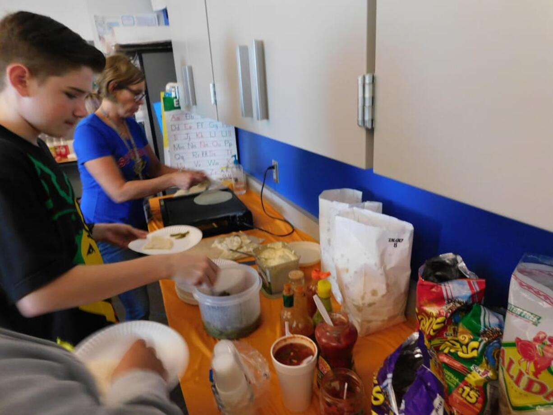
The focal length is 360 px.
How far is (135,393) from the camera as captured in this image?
1.62ft

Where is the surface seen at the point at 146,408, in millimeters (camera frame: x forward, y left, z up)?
(458, 167, -257)

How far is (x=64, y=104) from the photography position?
32.9 inches

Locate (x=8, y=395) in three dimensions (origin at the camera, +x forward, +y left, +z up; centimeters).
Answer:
(33, 25, -17)

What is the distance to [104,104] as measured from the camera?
156cm

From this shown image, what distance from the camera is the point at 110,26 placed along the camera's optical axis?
3021 millimetres

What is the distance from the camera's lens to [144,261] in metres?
0.87

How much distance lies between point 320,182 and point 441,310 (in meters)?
0.84

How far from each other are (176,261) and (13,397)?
0.55 m

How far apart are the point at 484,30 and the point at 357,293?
0.60m

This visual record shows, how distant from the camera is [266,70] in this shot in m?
0.89

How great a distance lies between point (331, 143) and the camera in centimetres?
70

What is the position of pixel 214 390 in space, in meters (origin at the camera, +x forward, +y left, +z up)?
(0.71, 0.12, -0.36)

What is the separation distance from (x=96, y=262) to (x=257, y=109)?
2.20 ft

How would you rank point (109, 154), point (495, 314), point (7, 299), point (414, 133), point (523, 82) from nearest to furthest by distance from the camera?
point (523, 82), point (414, 133), point (495, 314), point (7, 299), point (109, 154)

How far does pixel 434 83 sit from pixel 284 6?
16.6 inches

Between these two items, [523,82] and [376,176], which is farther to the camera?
[376,176]

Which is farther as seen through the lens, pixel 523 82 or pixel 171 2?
pixel 171 2

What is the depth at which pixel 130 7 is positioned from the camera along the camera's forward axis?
11.3 ft

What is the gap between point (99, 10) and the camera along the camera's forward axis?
3432mm

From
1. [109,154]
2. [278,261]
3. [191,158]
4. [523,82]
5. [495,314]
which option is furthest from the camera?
[191,158]

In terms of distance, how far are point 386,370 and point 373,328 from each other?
263mm

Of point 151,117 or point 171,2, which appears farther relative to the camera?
point 151,117
